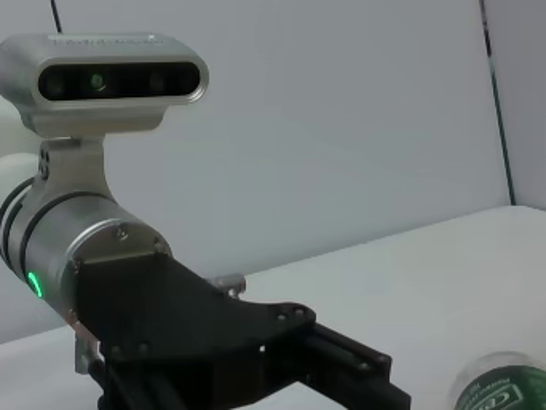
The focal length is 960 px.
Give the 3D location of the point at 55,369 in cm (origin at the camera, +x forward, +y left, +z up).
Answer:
(78.6, 17.7, -13.4)

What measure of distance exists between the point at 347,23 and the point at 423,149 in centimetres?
15.2

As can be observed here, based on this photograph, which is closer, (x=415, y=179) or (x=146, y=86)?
(x=146, y=86)

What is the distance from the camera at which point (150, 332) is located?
0.371m

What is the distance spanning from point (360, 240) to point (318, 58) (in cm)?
18.8

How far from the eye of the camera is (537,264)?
0.820 metres

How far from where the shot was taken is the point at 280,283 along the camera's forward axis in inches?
35.28

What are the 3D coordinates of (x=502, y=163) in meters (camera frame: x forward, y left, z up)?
(1.012, -0.236, 0.043)

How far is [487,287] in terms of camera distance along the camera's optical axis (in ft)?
2.574

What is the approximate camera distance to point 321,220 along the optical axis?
968mm

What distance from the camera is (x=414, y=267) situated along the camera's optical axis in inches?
34.26

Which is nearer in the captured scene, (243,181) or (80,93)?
(80,93)

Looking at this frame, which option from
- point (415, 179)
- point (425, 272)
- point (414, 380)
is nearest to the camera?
point (414, 380)

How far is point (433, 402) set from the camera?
603mm

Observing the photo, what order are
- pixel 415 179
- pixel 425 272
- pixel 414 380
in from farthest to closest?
pixel 415 179, pixel 425 272, pixel 414 380

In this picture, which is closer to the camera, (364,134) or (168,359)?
(168,359)

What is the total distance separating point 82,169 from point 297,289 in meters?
0.418

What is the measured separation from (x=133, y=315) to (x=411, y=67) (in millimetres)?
642

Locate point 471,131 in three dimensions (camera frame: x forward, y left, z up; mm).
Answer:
(998, -202, 75)

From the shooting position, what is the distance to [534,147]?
959mm

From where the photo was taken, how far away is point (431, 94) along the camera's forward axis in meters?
0.980

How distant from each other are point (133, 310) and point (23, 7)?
54.5 cm

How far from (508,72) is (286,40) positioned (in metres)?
0.224
